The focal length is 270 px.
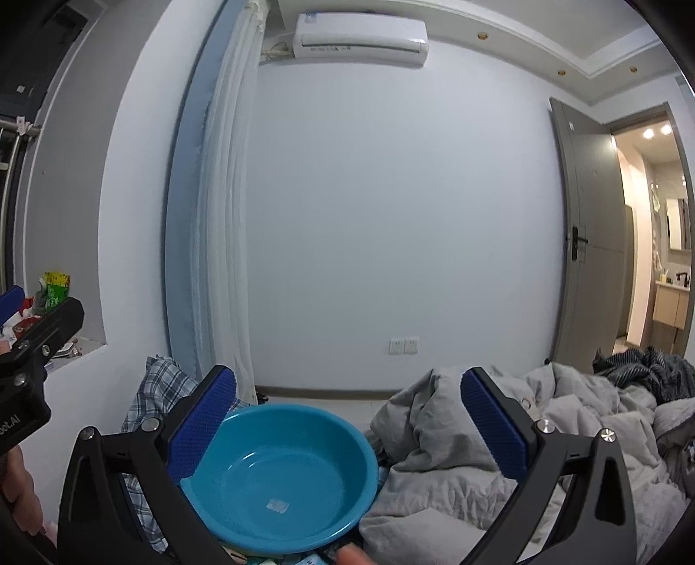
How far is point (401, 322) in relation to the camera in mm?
1447

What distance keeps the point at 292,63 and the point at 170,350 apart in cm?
170.8

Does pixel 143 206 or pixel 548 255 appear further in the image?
pixel 548 255

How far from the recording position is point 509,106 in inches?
48.38

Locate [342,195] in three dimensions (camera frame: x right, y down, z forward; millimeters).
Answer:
(-16, -494, 1337)

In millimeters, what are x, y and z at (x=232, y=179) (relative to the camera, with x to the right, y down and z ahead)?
(-433, -420, 888)

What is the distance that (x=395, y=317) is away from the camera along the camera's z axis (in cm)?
144.3

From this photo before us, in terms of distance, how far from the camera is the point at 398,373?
1498 millimetres

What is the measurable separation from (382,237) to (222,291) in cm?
85.1

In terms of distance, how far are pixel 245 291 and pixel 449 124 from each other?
4.729 ft

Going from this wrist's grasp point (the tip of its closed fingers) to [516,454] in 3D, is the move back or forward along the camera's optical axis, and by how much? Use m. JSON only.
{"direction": "back", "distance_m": 0.071}

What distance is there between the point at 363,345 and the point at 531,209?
136.2 centimetres

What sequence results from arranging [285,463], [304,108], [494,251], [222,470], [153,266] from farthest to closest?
1. [494,251]
2. [304,108]
3. [153,266]
4. [285,463]
5. [222,470]

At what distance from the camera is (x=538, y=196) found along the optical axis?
1.33m

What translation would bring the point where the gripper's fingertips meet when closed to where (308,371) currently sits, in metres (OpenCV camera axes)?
(-0.218, 0.432, 1.360)

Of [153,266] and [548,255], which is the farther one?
[548,255]

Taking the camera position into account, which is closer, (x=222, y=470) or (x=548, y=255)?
(x=222, y=470)

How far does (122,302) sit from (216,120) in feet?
2.26

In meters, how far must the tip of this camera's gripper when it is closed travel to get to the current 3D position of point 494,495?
0.31

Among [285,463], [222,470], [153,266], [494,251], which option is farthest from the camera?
[494,251]

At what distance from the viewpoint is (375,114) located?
1261mm

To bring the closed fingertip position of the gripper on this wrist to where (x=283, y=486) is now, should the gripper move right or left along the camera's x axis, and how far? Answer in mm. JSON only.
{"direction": "left", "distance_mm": 122}

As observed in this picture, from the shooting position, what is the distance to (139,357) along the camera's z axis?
66.0cm

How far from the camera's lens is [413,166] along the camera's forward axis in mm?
1312

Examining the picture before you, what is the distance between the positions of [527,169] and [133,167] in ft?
6.60

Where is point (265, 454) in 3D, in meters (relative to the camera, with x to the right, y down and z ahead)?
(-0.174, 0.352, 0.478)

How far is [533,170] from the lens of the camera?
1.30 m
